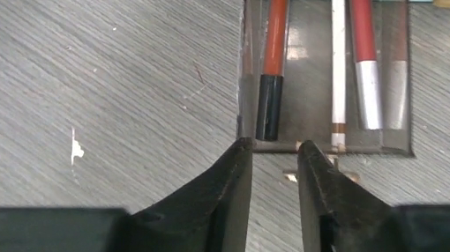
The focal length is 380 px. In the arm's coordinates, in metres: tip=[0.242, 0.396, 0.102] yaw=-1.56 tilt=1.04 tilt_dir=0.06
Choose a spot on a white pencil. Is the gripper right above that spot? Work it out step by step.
White pencil: pixel (338, 19)
Going straight down, the gripper lands at: (286, 154)
Gap right in the image: about 0.032 m
Gap up in the image: about 0.080 m
Image right, in the arm's axes = (cos(yaw), sin(yaw)) = (cos(-1.56), sin(-1.56)) = (0.011, -1.000)
Image up, in the arm's axes = (-sin(yaw), cos(yaw)) = (1.000, 0.011)
Move = gap right * image right + gap up * image up = 0.032 * (0.011, -1.000) + 0.080 * (1.000, 0.011) = (0.080, -0.031) m
Target = tip + move = (0.242, 0.396) + (0.080, -0.031) = (0.322, 0.365) m
Distance to move = sqrt(0.080^2 + (-0.031)^2) = 0.086 m
Lined up (within 0.02 m)? 0.086 >= 0.02, so no
